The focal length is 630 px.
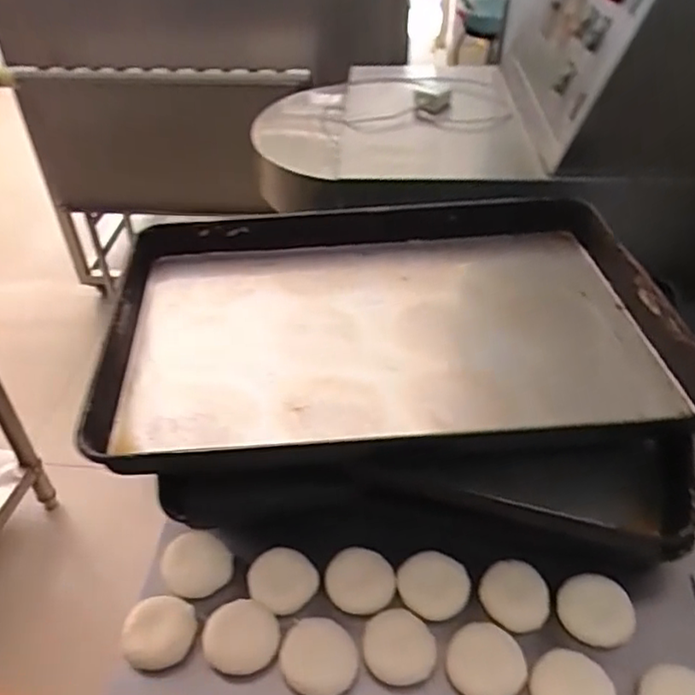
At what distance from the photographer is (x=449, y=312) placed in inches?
29.68

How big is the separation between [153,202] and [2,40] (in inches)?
33.93

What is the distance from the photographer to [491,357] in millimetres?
682

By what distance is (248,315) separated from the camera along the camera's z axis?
76.9 cm

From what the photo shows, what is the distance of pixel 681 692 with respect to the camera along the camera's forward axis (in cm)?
54.1

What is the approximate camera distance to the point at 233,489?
63.3cm

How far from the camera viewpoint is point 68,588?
1624mm

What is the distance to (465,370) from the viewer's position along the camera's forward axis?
665mm

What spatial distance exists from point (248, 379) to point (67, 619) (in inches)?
52.60

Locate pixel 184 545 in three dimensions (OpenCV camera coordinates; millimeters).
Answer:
(-169, 206, 643)

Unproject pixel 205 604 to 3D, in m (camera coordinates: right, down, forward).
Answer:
(-0.142, 0.258, 0.616)

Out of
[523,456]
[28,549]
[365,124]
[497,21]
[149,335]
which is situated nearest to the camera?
[523,456]

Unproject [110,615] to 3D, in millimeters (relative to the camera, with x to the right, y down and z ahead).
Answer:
(-638, 722, 1647)

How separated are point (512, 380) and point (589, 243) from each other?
10.36 inches

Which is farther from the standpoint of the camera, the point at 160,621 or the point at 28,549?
the point at 28,549

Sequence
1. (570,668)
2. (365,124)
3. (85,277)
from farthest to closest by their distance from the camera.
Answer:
(85,277)
(365,124)
(570,668)

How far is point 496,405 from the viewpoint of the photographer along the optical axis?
614 mm

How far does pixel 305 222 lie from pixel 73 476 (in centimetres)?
111.7

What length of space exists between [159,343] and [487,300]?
395 mm

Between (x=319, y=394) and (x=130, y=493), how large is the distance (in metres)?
1.130

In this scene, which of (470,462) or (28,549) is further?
(28,549)

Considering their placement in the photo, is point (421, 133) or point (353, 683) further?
point (421, 133)

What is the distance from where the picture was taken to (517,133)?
41.45 inches
